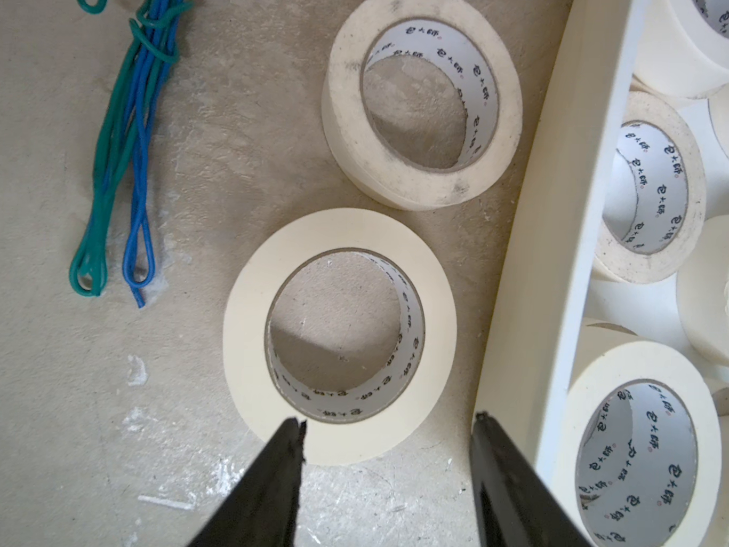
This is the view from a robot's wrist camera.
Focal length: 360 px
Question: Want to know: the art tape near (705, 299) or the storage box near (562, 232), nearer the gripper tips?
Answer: The storage box.

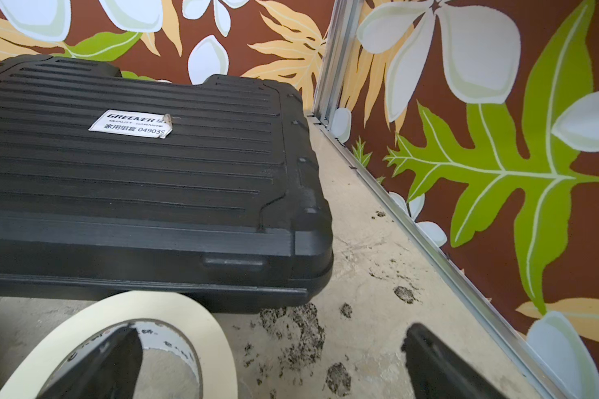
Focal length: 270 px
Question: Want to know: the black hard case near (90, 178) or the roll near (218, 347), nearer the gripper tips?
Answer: The roll.

